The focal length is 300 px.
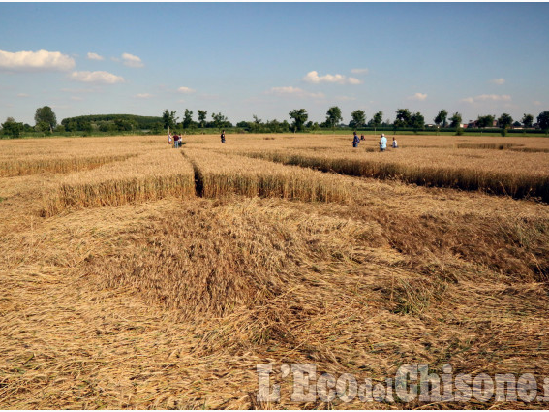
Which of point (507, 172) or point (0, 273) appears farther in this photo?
point (507, 172)

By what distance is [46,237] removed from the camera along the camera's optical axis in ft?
20.8

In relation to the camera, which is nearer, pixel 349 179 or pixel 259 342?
pixel 259 342

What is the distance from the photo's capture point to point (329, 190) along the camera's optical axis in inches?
412

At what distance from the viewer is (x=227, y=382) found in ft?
9.55

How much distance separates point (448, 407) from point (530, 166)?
1555 cm

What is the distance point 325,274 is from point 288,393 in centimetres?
233

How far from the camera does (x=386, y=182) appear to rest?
1407 cm

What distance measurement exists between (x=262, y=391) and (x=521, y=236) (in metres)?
6.46

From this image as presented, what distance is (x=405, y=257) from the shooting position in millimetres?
5620

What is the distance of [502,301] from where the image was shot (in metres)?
4.17

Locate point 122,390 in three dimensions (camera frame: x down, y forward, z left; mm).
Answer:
(1739, 2791, 1439)

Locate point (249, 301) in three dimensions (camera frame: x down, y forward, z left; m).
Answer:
(1.41, 4.36, 0.37)

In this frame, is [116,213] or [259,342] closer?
[259,342]

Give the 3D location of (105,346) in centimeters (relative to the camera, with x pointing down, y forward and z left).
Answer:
(161, 338, 194)

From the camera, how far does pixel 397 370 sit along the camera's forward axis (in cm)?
295

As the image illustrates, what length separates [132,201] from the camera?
958cm

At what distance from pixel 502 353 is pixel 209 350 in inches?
122

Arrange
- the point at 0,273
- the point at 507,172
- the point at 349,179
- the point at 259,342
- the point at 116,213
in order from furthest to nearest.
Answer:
the point at 349,179, the point at 507,172, the point at 116,213, the point at 0,273, the point at 259,342

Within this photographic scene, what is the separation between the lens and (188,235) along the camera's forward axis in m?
6.64

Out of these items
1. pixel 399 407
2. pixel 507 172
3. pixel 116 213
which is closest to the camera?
pixel 399 407

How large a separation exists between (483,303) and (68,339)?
538cm

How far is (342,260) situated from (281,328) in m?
2.12
